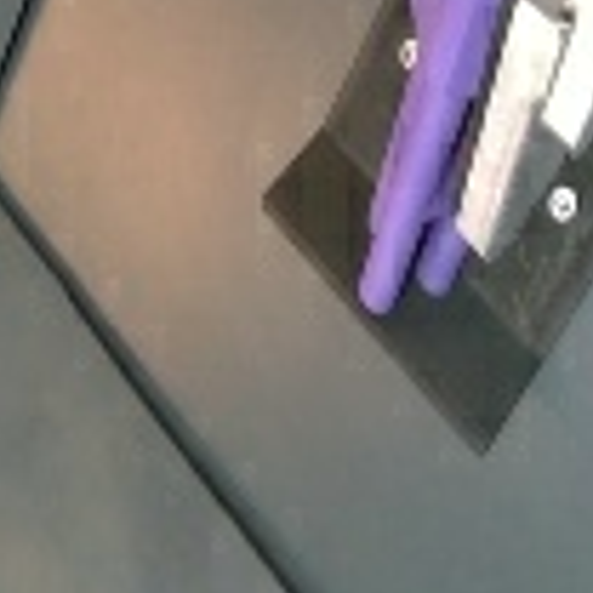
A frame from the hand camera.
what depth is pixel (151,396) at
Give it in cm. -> 47.6 centimeters from the camera.
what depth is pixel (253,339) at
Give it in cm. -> 44.1 centimeters from the camera.
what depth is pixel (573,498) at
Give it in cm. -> 38.3 centimeters from the camera.
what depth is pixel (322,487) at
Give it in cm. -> 43.6 centimeters from the camera.
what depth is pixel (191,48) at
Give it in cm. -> 43.1 centimeters from the camera.
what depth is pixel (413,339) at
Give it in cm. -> 36.9 centimeters from the camera.
